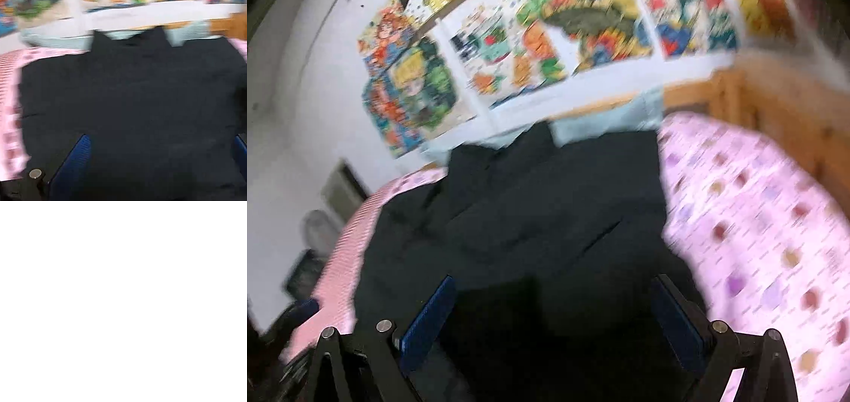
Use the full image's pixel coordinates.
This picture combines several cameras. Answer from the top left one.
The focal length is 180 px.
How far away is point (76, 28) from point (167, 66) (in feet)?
1.696

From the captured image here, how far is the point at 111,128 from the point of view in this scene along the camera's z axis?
0.247 metres

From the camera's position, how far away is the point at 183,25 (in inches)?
26.64

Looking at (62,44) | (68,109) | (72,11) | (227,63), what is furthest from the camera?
(72,11)

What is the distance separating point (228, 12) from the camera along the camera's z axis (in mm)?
713

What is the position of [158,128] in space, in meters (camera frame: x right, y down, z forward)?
(0.045, 0.037, 0.236)

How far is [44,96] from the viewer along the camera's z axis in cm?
28.9

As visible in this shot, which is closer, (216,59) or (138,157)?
(138,157)

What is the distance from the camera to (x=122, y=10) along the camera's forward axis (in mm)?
685

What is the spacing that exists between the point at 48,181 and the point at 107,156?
15.0 cm

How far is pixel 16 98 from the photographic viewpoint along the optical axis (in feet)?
0.991

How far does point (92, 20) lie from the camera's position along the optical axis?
2.277ft

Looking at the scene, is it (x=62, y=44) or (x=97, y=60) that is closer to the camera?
(x=97, y=60)

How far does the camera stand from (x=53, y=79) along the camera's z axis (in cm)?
32.2

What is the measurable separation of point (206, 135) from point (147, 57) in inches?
9.27

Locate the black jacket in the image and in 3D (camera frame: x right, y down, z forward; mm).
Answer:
(134, 91), at (17, -14, 291)

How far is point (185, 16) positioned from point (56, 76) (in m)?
0.646

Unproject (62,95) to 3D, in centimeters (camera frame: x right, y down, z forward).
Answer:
(-10.5, -0.8, 29.9)
